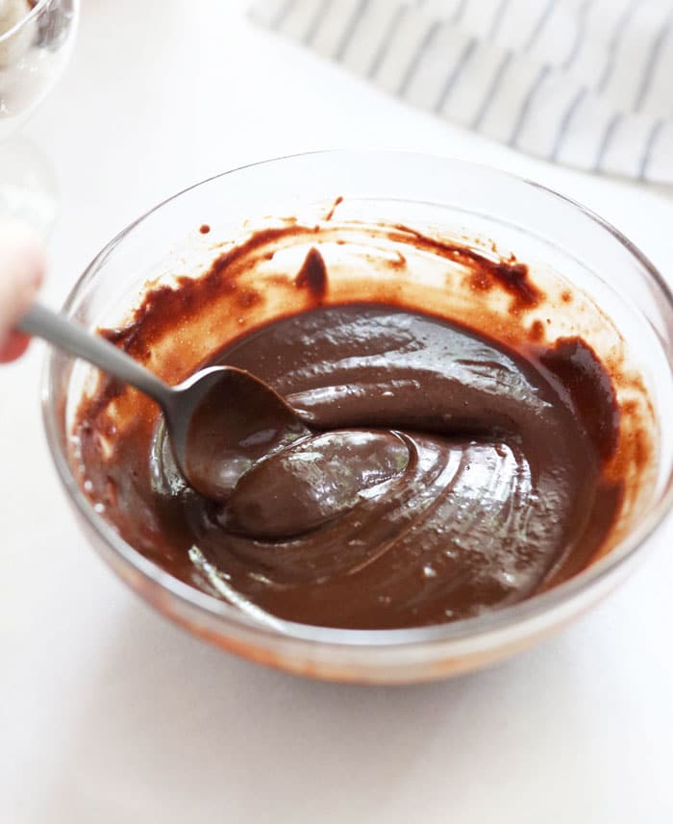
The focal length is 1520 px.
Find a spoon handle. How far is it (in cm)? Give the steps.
Location: (93, 350)
Edge pixels: (26, 313), (168, 394)
Apparent size = √((168 − 26)² + (394 − 313)²) = 163 px
True size ≈ 4.3 cm
Distance = focal length × true size ÷ apparent size = 1520 × 4.3 ÷ 163 = 40.1 cm
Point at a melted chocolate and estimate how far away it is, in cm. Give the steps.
Location: (375, 458)
Edge pixels: (83, 461), (613, 454)
Apparent size = √((613 − 83)² + (461 − 454)²) = 530 px
True size ≈ 15.5 cm
Distance = focal length × true size ÷ apparent size = 1520 × 15.5 ÷ 530 = 44.5 cm
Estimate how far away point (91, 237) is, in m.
0.537
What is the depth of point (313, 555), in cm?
42.7
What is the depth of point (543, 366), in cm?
47.9
